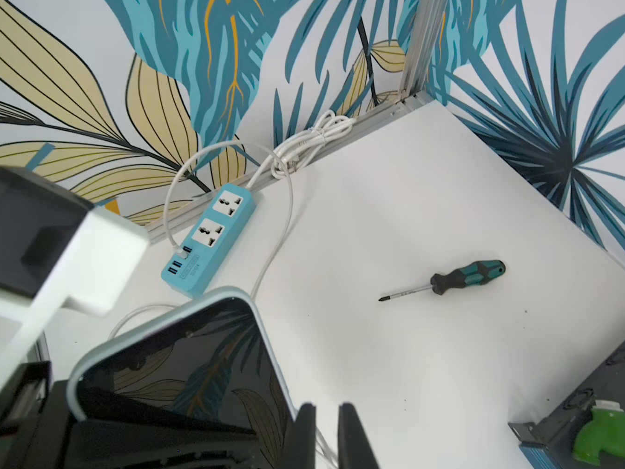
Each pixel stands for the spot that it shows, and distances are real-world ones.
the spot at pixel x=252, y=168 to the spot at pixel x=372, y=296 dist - 0.31 m
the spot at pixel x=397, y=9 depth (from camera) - 0.51 m
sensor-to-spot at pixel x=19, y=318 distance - 0.08 m
